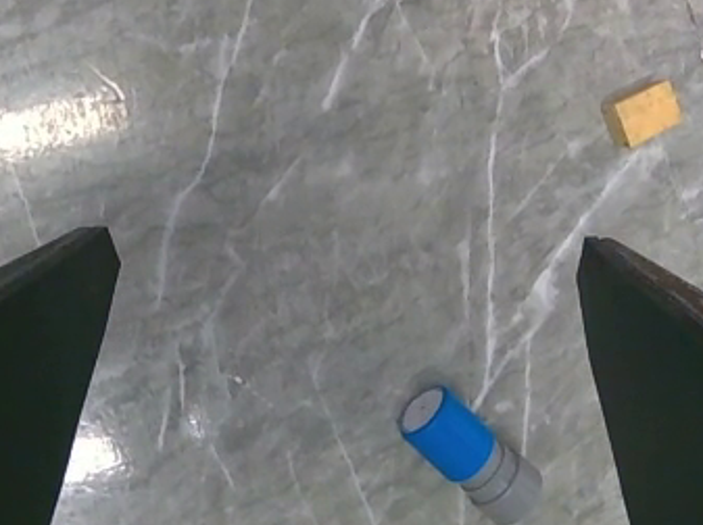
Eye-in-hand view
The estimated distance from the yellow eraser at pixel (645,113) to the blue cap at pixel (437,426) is 7 in.
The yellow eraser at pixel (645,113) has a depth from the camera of 15 in.
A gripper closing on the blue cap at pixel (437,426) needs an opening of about 1 in.
